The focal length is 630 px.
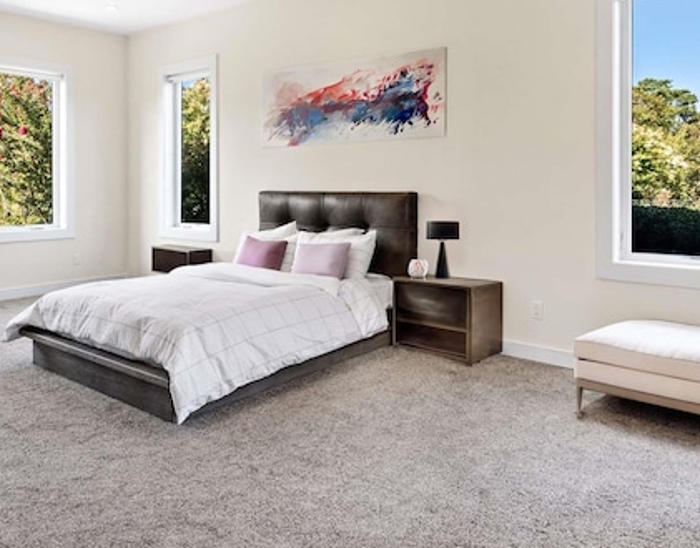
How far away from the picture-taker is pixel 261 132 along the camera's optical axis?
5811 millimetres

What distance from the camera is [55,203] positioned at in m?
6.73

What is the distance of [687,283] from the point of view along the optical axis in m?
3.78

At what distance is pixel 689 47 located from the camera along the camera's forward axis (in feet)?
12.5

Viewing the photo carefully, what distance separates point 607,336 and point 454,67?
226cm

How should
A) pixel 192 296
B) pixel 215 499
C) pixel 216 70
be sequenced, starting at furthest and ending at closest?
pixel 216 70 > pixel 192 296 > pixel 215 499

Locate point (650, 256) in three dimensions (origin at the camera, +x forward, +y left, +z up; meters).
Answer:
(4.01, -1.83, 0.12)

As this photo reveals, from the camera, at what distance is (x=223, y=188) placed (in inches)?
245

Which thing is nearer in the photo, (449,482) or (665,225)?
(449,482)

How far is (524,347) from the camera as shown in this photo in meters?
4.44

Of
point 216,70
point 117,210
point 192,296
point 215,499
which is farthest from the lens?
point 117,210

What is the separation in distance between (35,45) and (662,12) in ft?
19.0

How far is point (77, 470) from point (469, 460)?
1655mm

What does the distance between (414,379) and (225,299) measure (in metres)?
1.25

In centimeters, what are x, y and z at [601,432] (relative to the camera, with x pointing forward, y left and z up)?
(319, -119, -75)

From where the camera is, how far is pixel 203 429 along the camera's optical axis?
9.99 ft

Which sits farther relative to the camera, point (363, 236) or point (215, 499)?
point (363, 236)

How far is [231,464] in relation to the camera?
269 cm

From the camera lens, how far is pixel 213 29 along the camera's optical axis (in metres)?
6.11

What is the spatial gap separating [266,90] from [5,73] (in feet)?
9.46

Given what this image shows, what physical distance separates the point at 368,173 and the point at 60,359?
272cm

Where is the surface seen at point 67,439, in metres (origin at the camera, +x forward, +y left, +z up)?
(2.89, 1.32, -0.77)

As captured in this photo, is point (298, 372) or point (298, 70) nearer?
point (298, 372)
